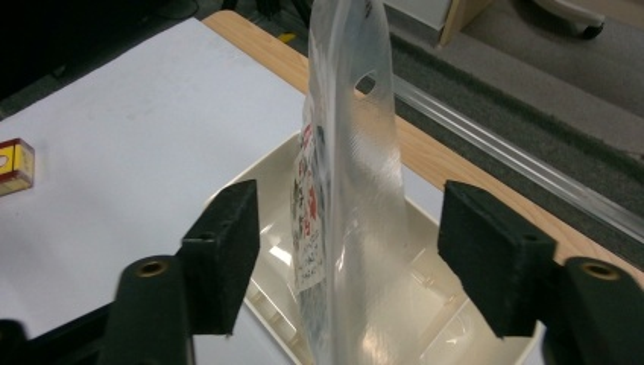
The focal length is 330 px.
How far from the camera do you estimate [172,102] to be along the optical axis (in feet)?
1.440

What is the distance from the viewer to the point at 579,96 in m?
1.216

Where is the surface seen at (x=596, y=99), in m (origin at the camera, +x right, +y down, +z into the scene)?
(1.011, -0.303, 1.205)

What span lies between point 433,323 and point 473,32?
1468 millimetres

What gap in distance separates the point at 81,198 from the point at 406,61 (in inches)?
49.50

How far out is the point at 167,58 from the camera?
48.3 cm

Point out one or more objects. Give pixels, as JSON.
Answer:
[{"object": "packet", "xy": [347, 151]}, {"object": "small red-and-yellow box", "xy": [14, 165]}]

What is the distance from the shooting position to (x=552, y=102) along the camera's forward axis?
3.959ft

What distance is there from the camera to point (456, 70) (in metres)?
1.304

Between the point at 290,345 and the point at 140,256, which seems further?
the point at 140,256

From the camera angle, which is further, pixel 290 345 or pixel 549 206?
pixel 549 206

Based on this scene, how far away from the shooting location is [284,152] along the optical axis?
29.4 cm

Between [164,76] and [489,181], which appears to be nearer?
[489,181]

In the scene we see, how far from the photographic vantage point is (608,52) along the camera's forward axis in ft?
4.346

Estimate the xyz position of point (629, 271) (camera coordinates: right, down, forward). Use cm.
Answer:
(31.1, 9.0, 33.1)

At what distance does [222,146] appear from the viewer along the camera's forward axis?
40.1cm

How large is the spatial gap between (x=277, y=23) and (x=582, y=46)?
1.290 meters
